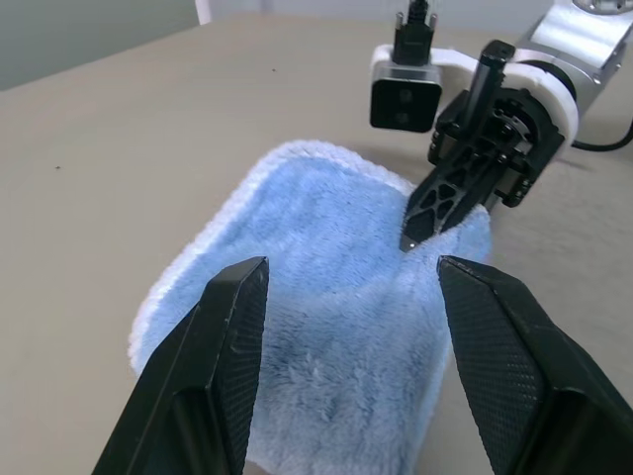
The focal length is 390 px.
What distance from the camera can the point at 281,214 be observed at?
183mm

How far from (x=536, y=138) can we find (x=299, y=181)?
11.9 centimetres

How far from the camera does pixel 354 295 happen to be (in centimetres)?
16.3

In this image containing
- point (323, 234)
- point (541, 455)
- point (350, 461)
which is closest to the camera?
point (541, 455)

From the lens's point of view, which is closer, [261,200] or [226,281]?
[226,281]

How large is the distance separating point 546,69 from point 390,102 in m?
0.085

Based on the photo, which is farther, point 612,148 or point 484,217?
point 612,148

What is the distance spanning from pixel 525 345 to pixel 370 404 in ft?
0.250

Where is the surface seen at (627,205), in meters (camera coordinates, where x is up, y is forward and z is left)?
(0.022, 0.245, -0.198)

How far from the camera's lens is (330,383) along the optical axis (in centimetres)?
13.3

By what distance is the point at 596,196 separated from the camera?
25.4 centimetres

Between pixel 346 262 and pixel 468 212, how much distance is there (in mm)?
63

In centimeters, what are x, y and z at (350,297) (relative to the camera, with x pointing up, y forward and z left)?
(-2.4, 16.3, -1.4)

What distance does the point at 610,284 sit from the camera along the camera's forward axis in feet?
0.653

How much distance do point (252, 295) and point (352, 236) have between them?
0.102 metres

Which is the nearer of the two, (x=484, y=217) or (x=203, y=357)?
(x=203, y=357)

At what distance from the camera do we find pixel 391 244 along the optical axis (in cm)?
18.2

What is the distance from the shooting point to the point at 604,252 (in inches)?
8.51

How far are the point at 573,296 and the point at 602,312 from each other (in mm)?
14

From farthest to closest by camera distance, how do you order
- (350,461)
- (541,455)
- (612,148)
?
(612,148) → (350,461) → (541,455)

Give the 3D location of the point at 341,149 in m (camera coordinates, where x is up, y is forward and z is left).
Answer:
(0.044, 0.194, -0.013)

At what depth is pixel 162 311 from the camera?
15.9 centimetres

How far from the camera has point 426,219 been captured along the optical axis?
0.180 meters
